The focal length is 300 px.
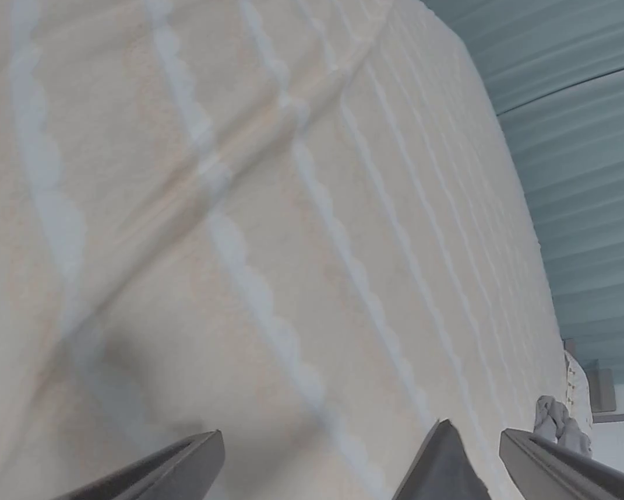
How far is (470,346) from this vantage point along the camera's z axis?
299mm

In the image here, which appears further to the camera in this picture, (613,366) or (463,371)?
(613,366)

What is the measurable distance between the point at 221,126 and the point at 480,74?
1.559 metres

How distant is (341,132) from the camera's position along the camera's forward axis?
0.231 metres

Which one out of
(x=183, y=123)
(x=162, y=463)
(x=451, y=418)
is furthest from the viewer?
(x=451, y=418)

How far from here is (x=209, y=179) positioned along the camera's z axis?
14.6cm

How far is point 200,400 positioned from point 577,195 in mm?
1630

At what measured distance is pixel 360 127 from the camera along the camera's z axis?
0.823 feet

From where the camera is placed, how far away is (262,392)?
0.439 feet

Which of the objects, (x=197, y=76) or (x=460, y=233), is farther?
(x=460, y=233)

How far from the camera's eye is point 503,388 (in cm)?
35.4

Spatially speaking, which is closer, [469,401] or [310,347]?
[310,347]

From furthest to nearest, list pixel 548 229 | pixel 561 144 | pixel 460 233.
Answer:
pixel 548 229 → pixel 561 144 → pixel 460 233

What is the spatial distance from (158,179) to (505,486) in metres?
0.535

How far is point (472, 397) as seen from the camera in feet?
0.914

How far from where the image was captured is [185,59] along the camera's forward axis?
0.150 m

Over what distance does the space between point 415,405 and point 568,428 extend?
0.591 meters

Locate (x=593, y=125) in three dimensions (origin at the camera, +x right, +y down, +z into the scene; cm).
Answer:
(120.2, -60.8, 94.5)

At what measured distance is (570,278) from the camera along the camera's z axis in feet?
3.915

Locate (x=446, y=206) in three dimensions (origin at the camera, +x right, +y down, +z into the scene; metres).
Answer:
(0.159, -0.055, 0.342)

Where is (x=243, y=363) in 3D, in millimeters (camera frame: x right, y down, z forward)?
(-32, 51, 133)

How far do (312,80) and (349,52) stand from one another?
9.0 centimetres

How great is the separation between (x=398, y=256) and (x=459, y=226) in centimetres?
17.3
